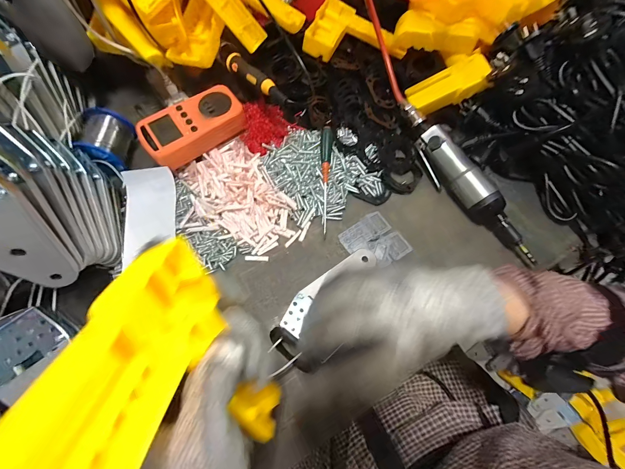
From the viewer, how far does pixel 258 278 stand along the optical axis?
343 mm

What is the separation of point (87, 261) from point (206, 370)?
0.748 feet

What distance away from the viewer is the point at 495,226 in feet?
1.194

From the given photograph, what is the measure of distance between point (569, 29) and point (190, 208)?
1.668 feet

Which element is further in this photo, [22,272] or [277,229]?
[277,229]

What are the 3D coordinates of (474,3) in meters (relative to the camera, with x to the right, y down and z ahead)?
(0.227, -0.324, 0.394)

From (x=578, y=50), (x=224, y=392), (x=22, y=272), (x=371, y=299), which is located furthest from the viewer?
(x=578, y=50)

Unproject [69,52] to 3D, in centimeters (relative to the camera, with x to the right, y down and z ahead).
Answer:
(-31.6, -23.6, 36.5)

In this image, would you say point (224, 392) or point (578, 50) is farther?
point (578, 50)

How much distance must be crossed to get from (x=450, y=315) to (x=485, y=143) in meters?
0.297

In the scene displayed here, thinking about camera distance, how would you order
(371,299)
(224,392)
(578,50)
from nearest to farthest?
(224,392) < (371,299) < (578,50)

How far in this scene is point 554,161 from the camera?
365 millimetres

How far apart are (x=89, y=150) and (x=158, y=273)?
28.8 cm

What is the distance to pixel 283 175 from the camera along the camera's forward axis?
0.375 metres

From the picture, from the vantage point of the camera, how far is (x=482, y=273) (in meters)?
0.246

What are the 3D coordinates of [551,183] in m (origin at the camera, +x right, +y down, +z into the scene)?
(0.323, -0.068, 0.380)

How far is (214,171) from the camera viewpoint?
366 millimetres

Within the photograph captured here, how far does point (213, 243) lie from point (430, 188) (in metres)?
0.305

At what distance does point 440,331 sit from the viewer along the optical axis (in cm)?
20.1

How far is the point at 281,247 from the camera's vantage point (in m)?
0.360

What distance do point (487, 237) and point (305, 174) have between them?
0.838ft

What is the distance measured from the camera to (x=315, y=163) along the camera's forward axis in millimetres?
381

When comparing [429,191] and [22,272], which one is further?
[429,191]
